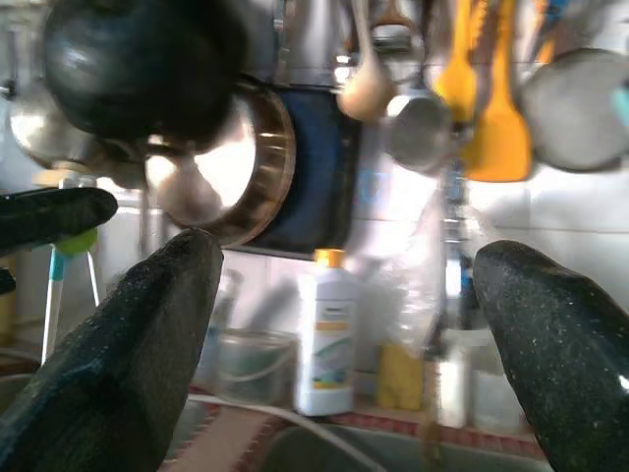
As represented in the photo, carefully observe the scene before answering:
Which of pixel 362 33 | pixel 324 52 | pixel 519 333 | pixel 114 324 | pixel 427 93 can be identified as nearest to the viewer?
pixel 114 324

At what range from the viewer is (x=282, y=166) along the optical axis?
0.568m

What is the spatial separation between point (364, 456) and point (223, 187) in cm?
41.4

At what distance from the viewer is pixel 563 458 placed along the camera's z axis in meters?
0.068

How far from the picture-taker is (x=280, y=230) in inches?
23.53

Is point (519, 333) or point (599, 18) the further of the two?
point (599, 18)

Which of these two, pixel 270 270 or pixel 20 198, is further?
pixel 270 270

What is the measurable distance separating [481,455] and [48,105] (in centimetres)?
77.8

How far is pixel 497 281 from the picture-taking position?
90 millimetres

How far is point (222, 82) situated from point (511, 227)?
47.0 centimetres

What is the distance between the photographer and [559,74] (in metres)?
0.550

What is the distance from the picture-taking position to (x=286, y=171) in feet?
1.866

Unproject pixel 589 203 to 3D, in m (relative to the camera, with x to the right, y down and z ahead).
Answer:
(0.385, -0.033, 0.558)

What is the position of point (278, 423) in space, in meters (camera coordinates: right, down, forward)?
(-0.051, 0.261, 0.522)

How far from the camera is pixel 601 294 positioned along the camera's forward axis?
0.069m

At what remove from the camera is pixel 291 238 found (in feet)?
1.958

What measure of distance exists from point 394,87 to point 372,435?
474 mm

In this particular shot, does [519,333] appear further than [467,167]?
No

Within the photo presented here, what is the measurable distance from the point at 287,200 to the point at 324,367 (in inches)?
9.56

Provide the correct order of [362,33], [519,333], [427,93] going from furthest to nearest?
[362,33]
[427,93]
[519,333]

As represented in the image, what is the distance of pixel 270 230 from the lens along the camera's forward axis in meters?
0.601

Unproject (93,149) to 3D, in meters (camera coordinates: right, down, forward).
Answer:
(-0.313, -0.108, 0.550)

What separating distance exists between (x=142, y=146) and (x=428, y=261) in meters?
0.482
